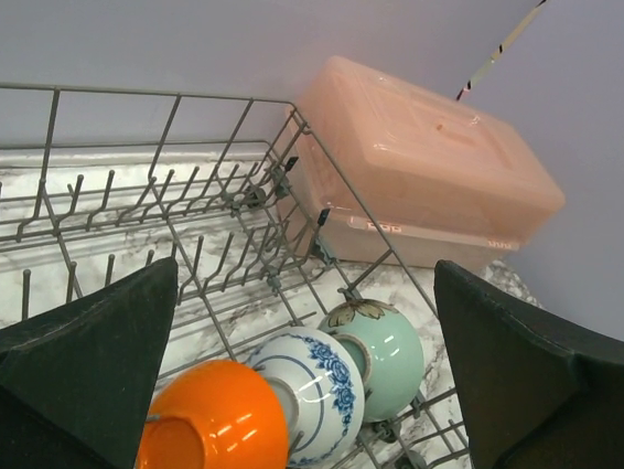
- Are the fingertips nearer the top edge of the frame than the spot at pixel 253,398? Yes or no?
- Yes.
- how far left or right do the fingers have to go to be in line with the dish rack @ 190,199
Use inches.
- Estimate: 6.4 in left.
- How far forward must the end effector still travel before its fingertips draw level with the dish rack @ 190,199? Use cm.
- Roughly 28.3 cm ahead of the tips.
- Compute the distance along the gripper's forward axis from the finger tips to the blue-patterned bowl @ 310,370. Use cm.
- That'd be 4.5 cm.
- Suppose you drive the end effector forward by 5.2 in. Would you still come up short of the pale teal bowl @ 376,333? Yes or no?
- no
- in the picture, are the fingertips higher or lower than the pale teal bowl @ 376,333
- The fingertips are higher in the picture.
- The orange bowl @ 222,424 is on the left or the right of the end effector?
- left
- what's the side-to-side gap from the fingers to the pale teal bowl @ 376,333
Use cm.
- It's 5.5 cm right.
